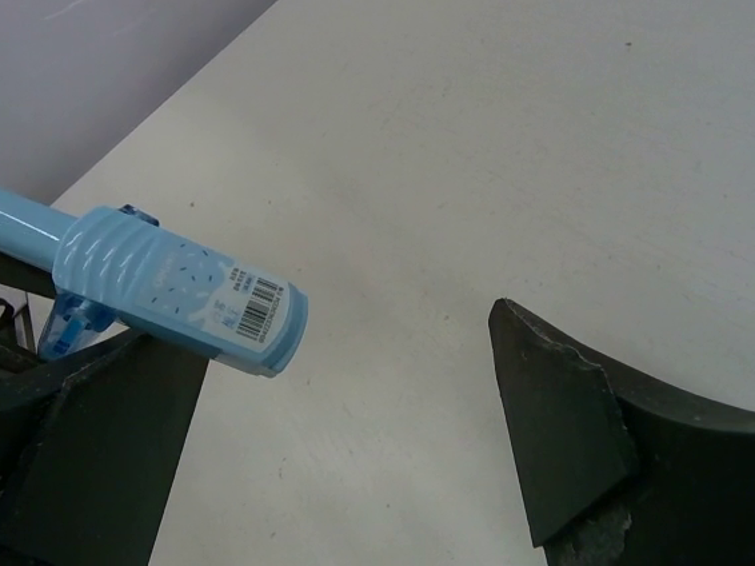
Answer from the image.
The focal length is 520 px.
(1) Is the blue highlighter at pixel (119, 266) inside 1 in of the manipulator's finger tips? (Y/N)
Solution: N
